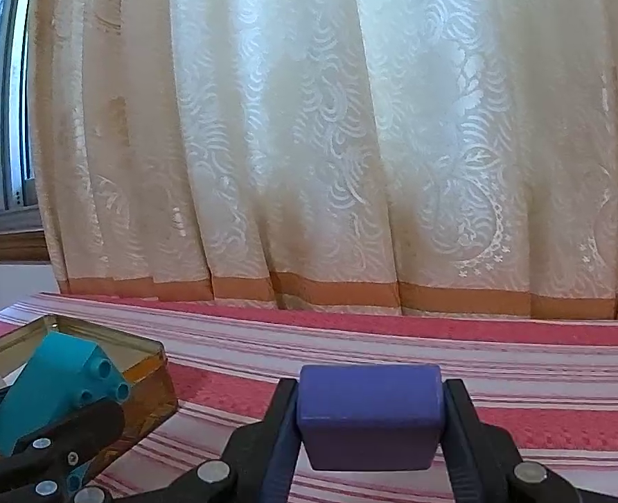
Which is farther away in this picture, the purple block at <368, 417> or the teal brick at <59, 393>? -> The teal brick.
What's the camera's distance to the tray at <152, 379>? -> About 29.4 cm.
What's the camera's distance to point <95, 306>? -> About 59.2 cm.
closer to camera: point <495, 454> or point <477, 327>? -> Point <495, 454>.
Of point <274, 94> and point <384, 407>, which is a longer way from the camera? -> Point <274, 94>.
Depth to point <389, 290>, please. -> About 48.2 cm.
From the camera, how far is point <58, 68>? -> About 53.6 cm.
